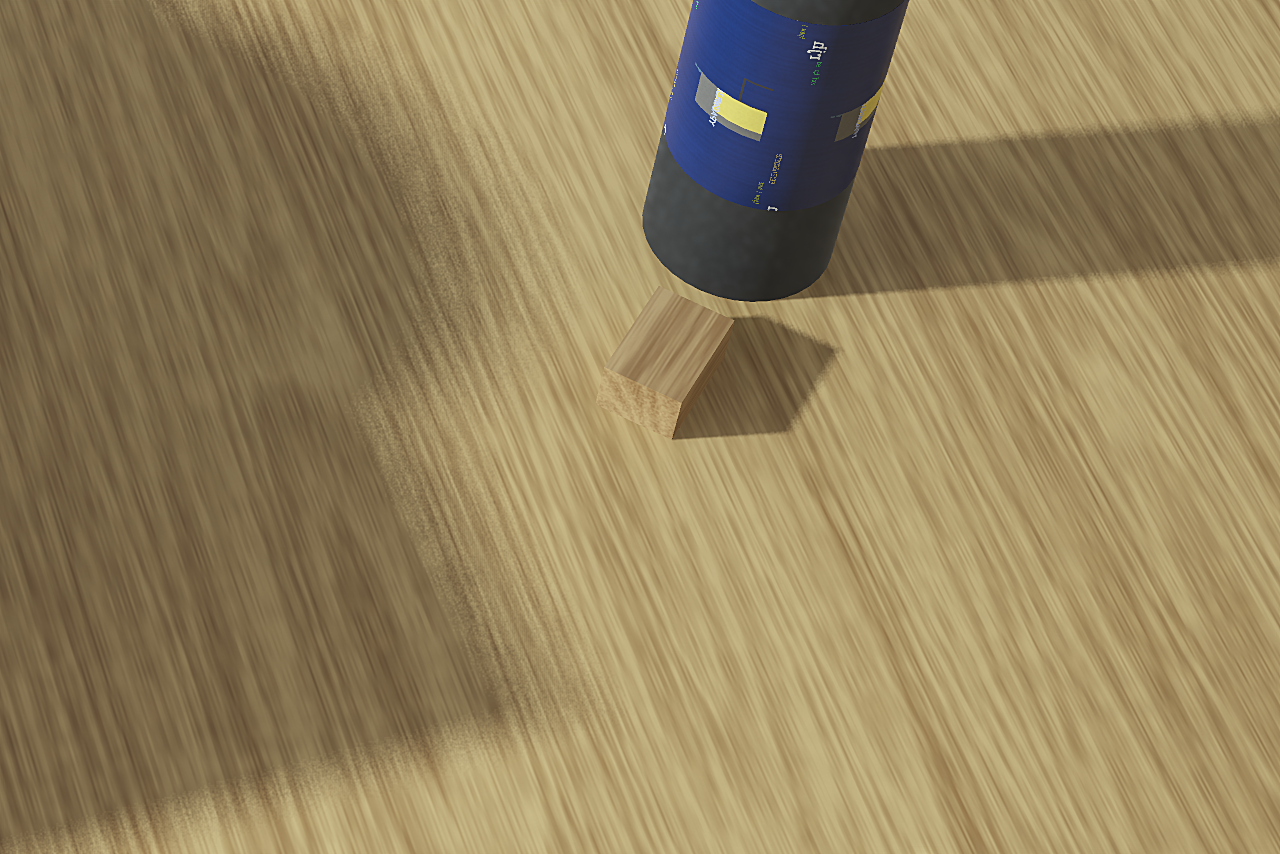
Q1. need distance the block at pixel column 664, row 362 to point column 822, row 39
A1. Best guess: 10.7 cm.

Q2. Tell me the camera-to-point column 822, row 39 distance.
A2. 100.4 cm or so.

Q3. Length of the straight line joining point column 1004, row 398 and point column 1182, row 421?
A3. Around 5.5 cm.

